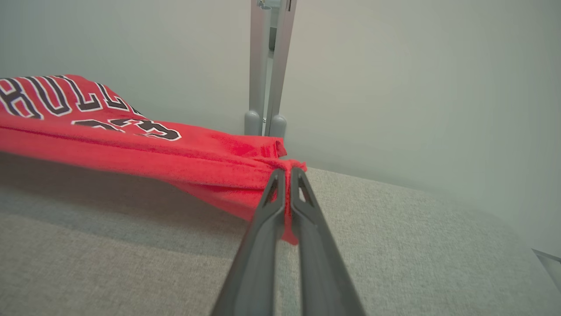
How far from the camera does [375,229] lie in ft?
0.758

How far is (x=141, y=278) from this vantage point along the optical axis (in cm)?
16.2

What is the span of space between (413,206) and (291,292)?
18.8 centimetres

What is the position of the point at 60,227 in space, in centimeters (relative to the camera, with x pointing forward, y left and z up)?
(17.6, 18.9, -6.0)

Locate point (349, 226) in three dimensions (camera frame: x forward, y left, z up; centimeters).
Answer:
(22.8, -7.3, -7.3)

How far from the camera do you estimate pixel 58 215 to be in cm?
18.3

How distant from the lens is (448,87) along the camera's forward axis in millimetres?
440

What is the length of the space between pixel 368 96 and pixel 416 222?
0.291 m

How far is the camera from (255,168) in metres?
0.137

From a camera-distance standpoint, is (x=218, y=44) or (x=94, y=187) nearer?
(x=94, y=187)

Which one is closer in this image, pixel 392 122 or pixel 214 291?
pixel 214 291

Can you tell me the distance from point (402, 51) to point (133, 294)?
0.536 metres

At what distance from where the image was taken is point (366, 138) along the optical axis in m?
0.477

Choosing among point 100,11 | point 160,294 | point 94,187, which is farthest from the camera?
point 100,11

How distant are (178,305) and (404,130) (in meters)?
0.492

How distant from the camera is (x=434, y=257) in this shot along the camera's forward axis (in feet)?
0.717

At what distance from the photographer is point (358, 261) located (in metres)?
0.202

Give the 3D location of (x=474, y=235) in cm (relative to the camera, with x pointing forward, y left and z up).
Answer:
(25.0, -23.3, -9.4)

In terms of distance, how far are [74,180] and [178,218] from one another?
11.9 centimetres

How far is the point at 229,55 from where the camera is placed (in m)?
0.469

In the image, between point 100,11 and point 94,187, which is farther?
point 100,11

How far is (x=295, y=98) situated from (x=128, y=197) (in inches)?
13.16

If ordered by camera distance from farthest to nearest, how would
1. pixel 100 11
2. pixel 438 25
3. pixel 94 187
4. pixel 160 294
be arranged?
pixel 100 11, pixel 438 25, pixel 94 187, pixel 160 294
